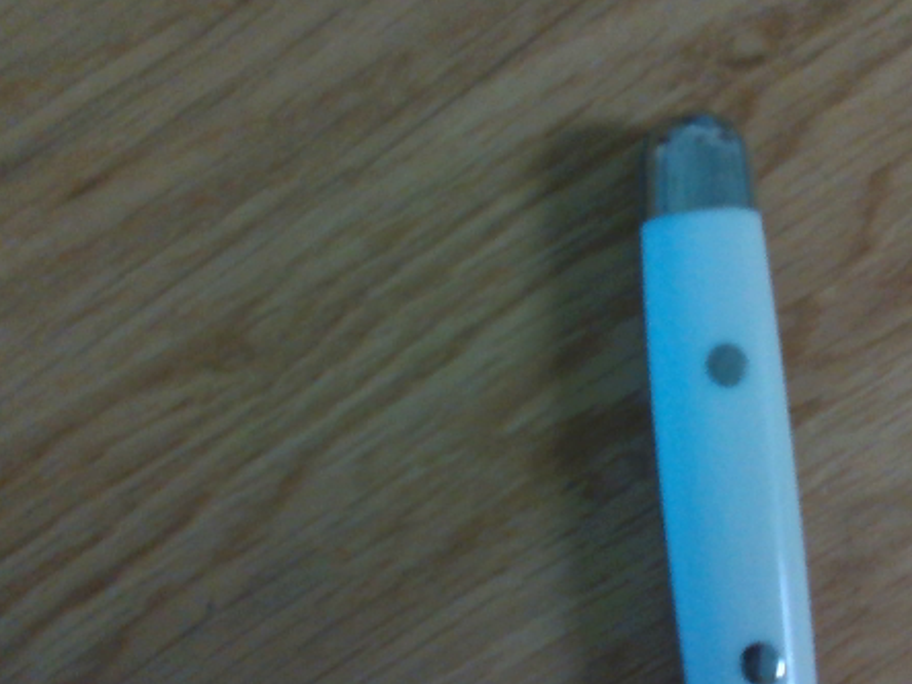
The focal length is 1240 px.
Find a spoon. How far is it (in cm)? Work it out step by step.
Pixel: (736, 516)
Edge pixels: (662, 511), (797, 495)
Apparent span = sqrt((797 - 662)**2 + (511 - 495)**2) = 136 px
True span ~ 1.5 cm
Depth = focal length * true span / apparent span = 1240 * 1.5 / 136 = 13.7 cm
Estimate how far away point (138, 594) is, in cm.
15.6
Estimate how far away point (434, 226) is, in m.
0.158
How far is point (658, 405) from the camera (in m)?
0.148
